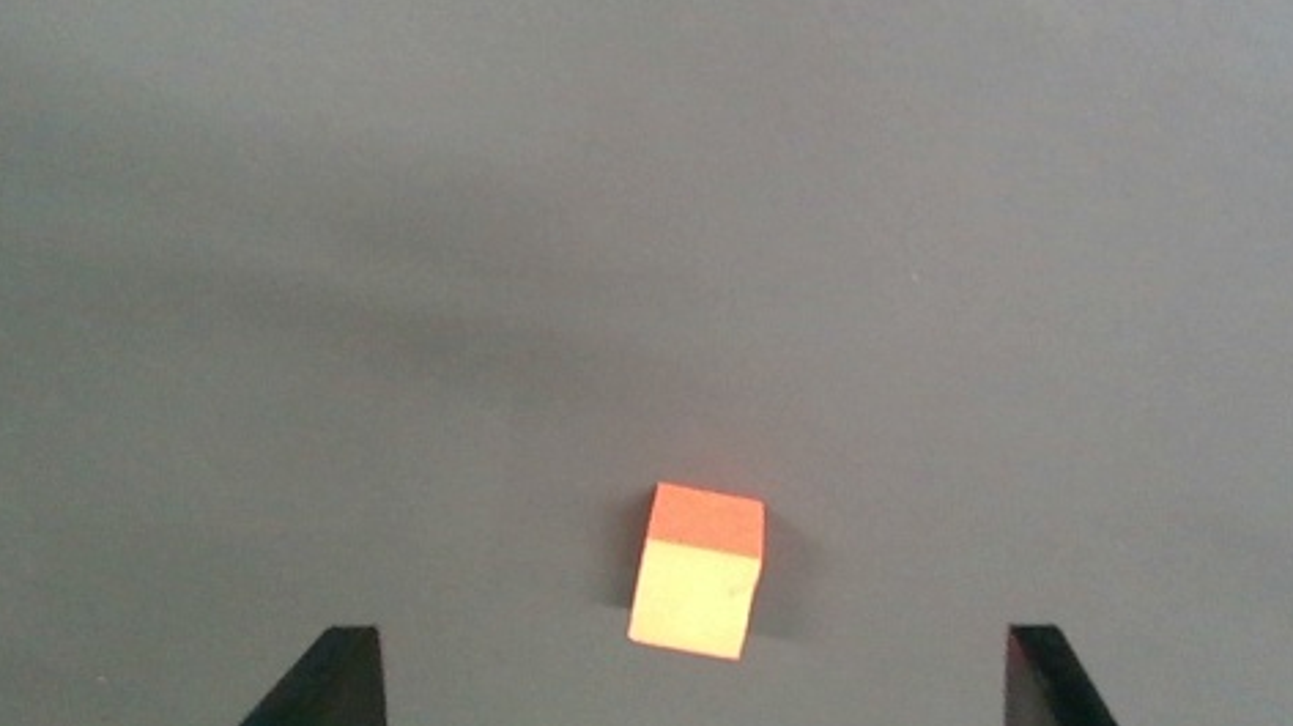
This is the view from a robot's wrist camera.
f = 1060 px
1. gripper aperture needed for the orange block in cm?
6.1 cm
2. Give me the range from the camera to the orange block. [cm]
55.5 cm
